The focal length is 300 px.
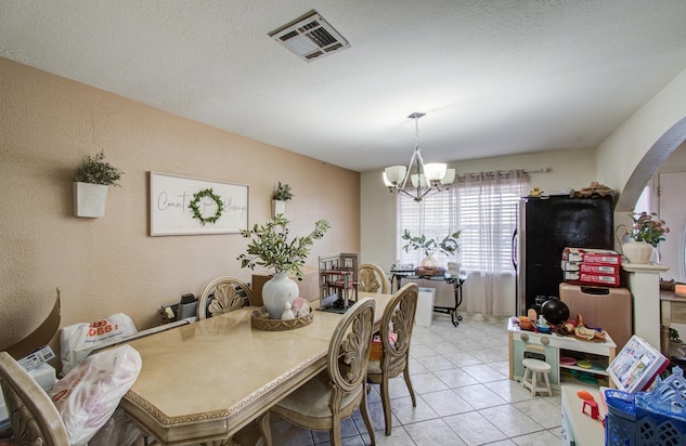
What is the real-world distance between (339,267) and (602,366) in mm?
2363

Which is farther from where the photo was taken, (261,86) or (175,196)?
(175,196)

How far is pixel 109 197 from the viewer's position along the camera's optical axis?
7.28ft

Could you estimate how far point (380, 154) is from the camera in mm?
4142

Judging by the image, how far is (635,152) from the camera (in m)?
2.64

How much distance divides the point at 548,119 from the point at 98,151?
377cm

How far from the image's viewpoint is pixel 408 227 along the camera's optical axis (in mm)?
5057

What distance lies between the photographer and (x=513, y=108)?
252 cm

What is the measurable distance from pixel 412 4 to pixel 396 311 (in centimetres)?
172

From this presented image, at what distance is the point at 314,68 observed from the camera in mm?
1862

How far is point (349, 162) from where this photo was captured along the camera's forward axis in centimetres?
466

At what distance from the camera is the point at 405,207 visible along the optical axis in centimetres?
508

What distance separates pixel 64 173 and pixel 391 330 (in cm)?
252

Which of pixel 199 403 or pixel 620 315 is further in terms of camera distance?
pixel 620 315

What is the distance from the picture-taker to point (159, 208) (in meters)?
2.51

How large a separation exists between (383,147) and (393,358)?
2.55 metres

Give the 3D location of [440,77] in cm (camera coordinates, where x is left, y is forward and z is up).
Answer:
(-64, 198, 96)

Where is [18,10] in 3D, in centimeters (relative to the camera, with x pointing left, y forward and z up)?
(146, 134, 96)

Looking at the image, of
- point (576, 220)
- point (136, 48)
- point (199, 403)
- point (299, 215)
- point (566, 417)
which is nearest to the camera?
point (199, 403)

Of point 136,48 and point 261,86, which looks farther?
point 261,86

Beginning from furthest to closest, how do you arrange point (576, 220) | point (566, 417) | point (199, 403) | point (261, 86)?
1. point (576, 220)
2. point (261, 86)
3. point (566, 417)
4. point (199, 403)

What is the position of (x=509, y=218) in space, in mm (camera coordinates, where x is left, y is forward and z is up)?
(-2379, 4266, 69)

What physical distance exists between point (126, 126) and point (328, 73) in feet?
5.36
